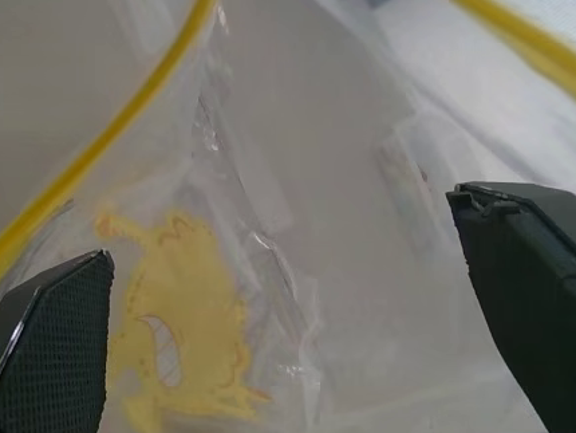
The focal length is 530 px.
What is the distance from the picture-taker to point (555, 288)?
0.237 ft

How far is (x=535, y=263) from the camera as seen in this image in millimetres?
76

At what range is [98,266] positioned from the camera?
99 millimetres

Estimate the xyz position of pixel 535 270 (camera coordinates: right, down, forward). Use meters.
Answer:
(0.034, 0.007, 0.076)

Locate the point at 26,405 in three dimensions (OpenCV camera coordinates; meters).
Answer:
(-0.035, 0.025, 0.067)

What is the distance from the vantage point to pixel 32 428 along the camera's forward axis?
0.221 ft

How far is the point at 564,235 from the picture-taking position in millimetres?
73

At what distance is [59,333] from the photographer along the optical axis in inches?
3.13

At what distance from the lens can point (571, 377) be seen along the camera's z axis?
7.2 centimetres

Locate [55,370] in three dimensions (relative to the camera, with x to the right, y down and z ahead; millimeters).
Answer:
(-35, 23, 76)

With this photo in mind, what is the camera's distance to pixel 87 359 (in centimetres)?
8.8

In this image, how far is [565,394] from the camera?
0.241 feet
